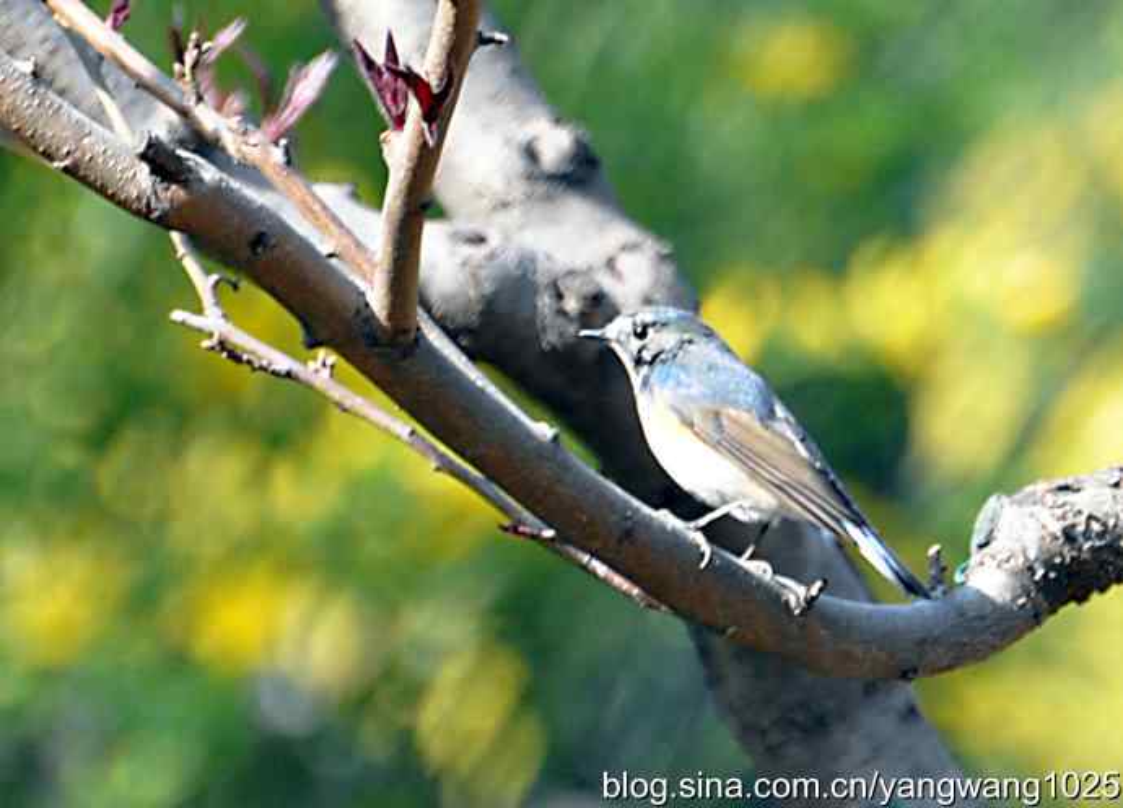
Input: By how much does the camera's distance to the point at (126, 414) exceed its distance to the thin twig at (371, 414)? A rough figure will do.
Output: about 32 cm
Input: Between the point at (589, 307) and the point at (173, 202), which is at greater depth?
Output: the point at (589, 307)
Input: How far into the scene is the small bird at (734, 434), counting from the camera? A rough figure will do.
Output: about 106 cm
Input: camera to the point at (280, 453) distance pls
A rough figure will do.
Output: about 107 cm
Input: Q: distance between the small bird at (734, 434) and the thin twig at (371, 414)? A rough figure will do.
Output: about 33 cm
